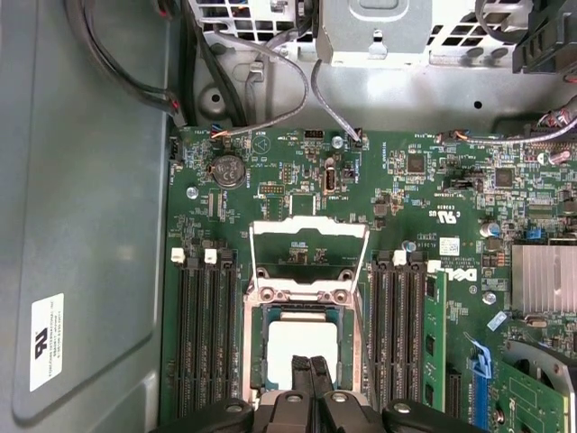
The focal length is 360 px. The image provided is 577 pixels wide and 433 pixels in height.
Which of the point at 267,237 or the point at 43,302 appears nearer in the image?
the point at 43,302

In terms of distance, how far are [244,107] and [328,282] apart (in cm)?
13.7

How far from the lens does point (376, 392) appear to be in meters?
0.23

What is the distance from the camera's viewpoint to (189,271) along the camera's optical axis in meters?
0.23

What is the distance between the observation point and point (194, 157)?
0.24 metres

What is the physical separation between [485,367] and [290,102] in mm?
213

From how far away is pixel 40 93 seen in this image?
4.67 inches

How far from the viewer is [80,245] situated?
144 mm

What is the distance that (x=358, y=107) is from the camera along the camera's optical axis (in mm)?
251

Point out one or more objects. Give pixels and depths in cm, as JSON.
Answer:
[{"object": "finned heatsink", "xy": [543, 278], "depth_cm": 21.8}, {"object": "cpu cover", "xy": [309, 225], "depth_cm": 17.9}]

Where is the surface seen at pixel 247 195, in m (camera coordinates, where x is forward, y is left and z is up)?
(0.235, 0.027, 0.017)

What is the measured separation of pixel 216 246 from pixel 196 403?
10.2cm

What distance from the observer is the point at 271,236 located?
0.766 ft

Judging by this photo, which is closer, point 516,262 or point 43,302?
point 43,302

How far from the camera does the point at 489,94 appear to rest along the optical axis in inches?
9.84

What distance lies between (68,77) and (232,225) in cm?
12.5

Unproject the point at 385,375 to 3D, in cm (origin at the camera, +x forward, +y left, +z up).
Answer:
(22.5, -6.1, -9.8)

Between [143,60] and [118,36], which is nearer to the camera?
[118,36]
